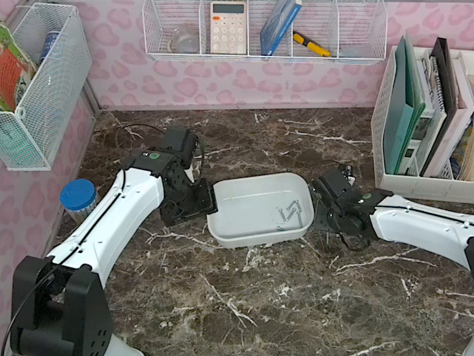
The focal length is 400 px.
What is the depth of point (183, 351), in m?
0.80
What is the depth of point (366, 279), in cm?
89.4
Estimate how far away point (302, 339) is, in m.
0.81
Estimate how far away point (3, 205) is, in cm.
86.3
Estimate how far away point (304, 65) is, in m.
1.16
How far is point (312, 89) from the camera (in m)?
1.24
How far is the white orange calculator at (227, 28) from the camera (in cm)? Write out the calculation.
Physical size ≈ 12.7 cm
Endpoints: (227, 1), (227, 54)
Size in pixels = 54 − 1 = 53 px
Depth = focal length × physical size ÷ size in pixels = 400 × 12.7 ÷ 53 = 95.8 cm
